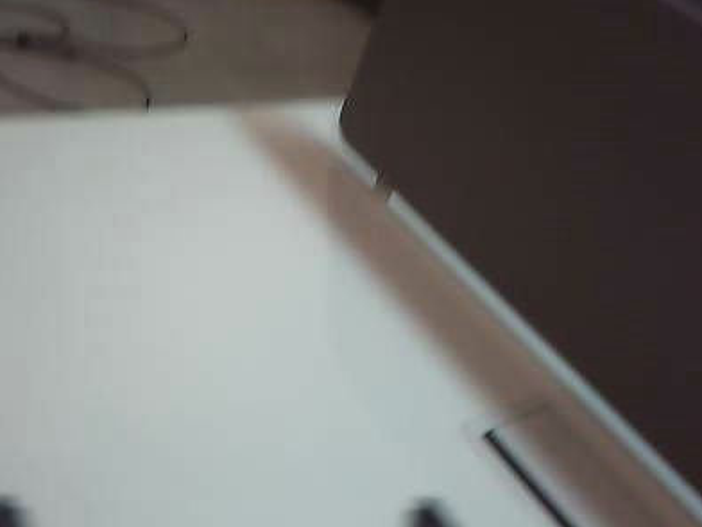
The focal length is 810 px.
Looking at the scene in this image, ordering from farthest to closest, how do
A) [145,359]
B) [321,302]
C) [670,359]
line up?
[321,302]
[670,359]
[145,359]

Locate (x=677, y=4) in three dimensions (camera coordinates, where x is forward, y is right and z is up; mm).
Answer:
(657, 259, 206)

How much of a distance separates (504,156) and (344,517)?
387 mm

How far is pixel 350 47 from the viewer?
3.299 m

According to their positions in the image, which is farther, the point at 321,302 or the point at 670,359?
the point at 321,302

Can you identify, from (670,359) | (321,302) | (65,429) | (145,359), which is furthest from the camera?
(321,302)

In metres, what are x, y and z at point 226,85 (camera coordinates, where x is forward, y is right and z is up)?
(2.710, -0.422, 0.605)

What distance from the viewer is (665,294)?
2.344 feet

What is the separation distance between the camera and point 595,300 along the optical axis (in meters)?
0.767

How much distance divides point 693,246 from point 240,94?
2186mm

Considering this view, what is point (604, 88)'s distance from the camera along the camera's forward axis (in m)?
0.716

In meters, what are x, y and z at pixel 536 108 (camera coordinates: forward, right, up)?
(0.771, 0.174, 0.146)

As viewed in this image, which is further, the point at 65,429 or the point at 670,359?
the point at 670,359

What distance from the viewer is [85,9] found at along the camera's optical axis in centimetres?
279.9

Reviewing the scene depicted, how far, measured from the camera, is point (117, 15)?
285.4cm

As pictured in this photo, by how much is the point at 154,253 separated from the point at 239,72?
85.44 inches

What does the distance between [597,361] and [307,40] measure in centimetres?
266.6

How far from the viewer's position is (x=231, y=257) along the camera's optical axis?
0.793 metres

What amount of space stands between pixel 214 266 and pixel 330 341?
0.438ft

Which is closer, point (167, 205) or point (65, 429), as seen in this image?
point (65, 429)

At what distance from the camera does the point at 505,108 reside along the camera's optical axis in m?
0.799

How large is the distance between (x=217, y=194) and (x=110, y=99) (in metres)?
1.696

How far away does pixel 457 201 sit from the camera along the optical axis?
873mm
